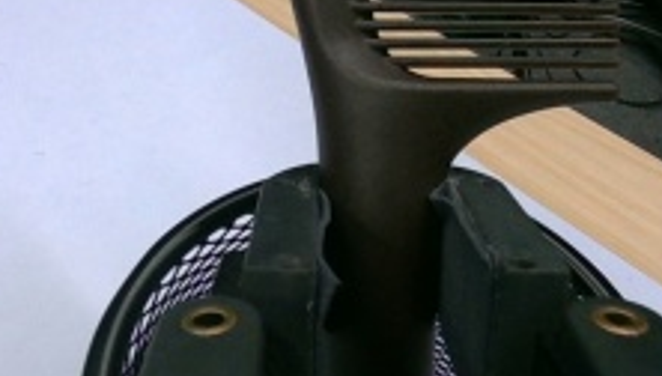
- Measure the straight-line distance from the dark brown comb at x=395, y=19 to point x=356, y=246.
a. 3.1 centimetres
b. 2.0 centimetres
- a
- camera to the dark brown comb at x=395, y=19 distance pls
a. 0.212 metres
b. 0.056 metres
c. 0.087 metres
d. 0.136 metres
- c
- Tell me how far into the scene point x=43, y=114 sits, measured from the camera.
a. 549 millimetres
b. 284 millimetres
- b
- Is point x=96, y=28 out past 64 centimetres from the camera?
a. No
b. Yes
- a
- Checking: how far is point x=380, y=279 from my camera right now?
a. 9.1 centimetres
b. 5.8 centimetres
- a
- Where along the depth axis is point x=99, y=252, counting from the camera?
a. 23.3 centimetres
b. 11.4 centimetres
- a
